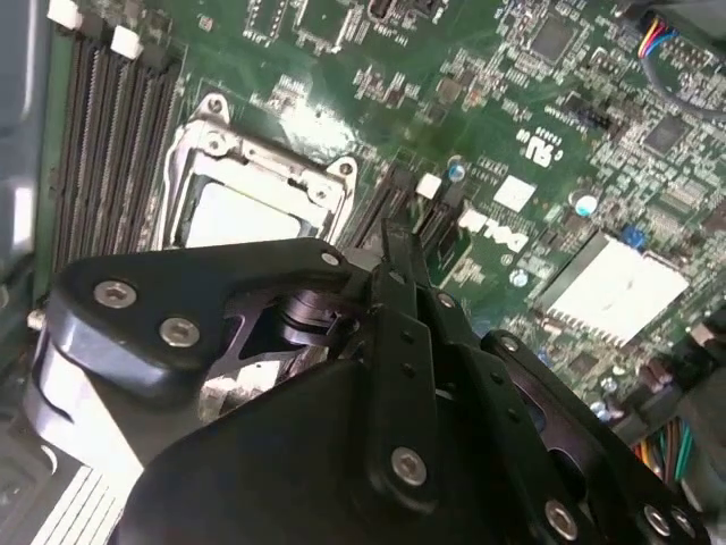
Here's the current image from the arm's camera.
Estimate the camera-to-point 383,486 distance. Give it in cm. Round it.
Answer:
6 cm
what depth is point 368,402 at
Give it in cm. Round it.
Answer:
8 cm
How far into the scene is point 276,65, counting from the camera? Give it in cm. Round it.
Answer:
16 cm
